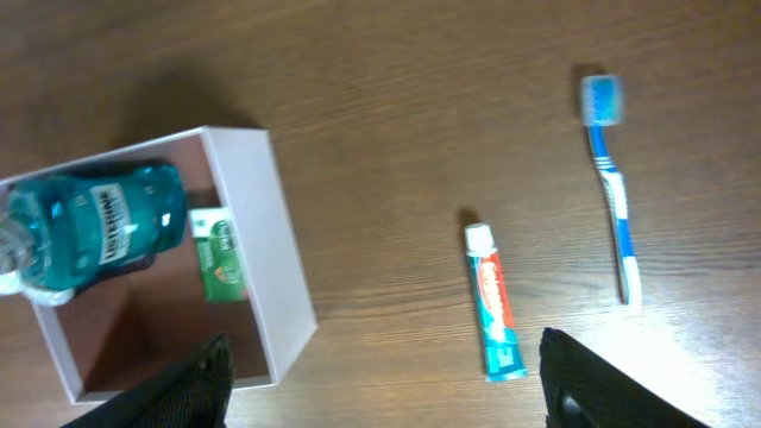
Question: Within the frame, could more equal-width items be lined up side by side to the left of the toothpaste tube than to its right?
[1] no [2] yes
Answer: [2] yes

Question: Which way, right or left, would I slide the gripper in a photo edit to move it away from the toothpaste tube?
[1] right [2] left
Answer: [2] left

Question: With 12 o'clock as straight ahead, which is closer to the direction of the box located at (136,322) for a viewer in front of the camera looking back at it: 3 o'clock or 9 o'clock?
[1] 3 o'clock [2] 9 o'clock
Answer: [1] 3 o'clock

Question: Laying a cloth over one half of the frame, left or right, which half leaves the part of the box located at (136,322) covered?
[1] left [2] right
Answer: [1] left

